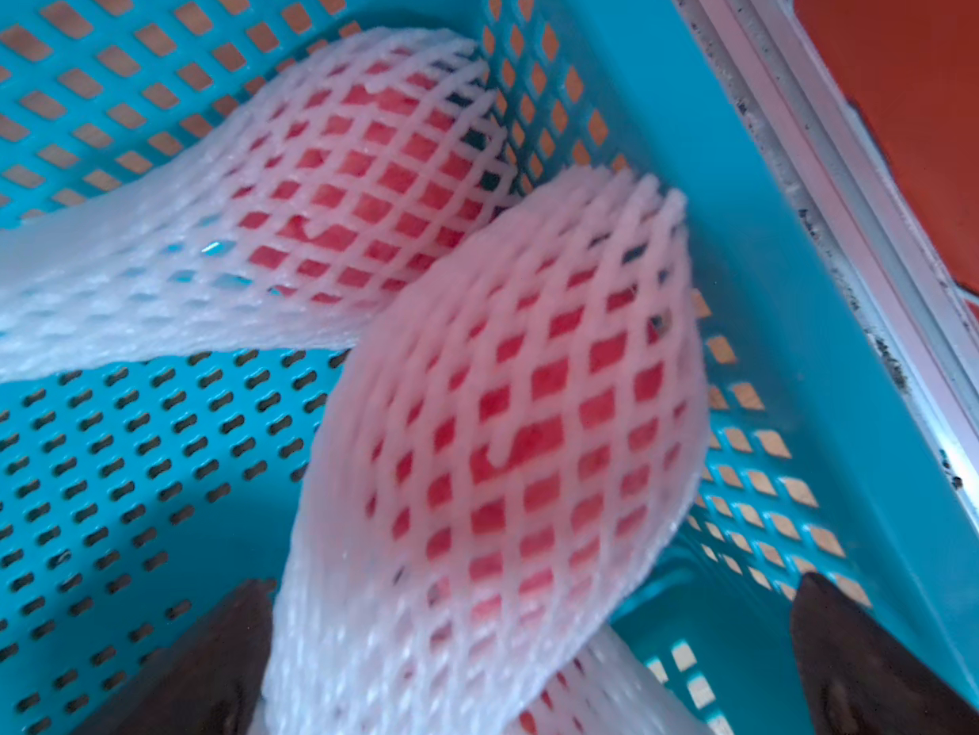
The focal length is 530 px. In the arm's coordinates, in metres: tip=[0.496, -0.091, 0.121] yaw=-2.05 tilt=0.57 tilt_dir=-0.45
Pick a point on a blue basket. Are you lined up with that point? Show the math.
Blue basket: at (41, 33)
Where the gripper would land: (538, 604)
Error right in the image ≈ -0.112 m
Error up in the image ≈ 0.107 m
Image right, in the arm's axes = (cos(yaw), sin(yaw)) = (cos(-2.05), sin(-2.05)) = (-0.461, -0.887)
Image up, in the arm's axes = (-sin(yaw), cos(yaw)) = (0.887, -0.461)
Move = error right × image right + error up × image up = -0.112 × (-0.461, -0.887) + 0.107 × (0.887, -0.461) = (0.147, 0.050) m
Goal = tip + move = (0.496, -0.091) + (0.147, 0.050) = (0.643, -0.041) m
Length of the move = √(0.147² + 0.050²) = 0.155 m
Lined up (within 0.02 m)? 0.155 ≥ 0.02, so no
